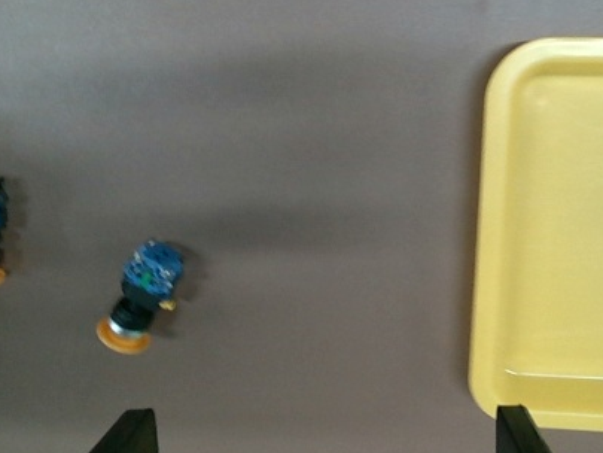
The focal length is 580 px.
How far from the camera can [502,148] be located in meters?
0.34

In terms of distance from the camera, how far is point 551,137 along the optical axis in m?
0.35

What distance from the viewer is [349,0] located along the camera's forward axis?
352 millimetres

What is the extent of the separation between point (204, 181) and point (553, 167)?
236 millimetres

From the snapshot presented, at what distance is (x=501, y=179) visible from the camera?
0.34 metres

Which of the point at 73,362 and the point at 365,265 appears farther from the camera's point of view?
the point at 73,362

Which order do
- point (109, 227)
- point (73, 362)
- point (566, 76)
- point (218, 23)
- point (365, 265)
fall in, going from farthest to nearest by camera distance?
point (73, 362)
point (109, 227)
point (365, 265)
point (218, 23)
point (566, 76)

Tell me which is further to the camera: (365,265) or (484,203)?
(365,265)

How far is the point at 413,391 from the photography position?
1.413 ft

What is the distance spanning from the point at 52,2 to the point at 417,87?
24.7 cm

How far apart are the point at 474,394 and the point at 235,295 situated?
0.607 feet

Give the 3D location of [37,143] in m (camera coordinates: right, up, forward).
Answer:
(-0.187, 0.059, 0.430)

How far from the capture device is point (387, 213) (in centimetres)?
39.1

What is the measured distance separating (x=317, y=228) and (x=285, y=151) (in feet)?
0.19

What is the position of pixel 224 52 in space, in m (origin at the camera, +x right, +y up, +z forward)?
(-0.050, 0.114, 0.380)

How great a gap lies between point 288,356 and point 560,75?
27.7 centimetres

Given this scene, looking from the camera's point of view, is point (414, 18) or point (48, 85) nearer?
point (414, 18)

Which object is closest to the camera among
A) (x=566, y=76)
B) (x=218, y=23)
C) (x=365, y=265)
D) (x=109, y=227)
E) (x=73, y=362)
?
(x=566, y=76)

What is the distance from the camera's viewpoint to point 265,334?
442 millimetres

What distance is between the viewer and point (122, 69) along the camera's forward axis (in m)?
0.40

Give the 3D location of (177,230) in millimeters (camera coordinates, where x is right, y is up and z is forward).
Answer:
(-88, -2, 430)

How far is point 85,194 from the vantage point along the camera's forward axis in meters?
0.44

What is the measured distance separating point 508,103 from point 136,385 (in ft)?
1.17
